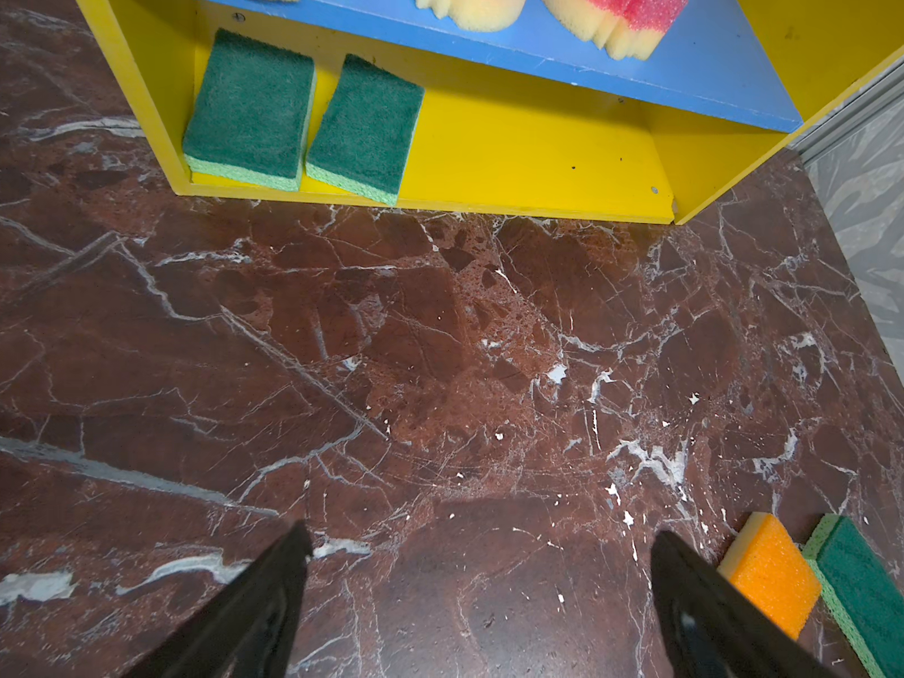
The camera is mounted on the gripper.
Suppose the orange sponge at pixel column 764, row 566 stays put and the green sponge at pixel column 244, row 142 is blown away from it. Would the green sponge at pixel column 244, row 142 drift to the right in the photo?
no
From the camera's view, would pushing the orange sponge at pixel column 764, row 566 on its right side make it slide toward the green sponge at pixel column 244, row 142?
yes
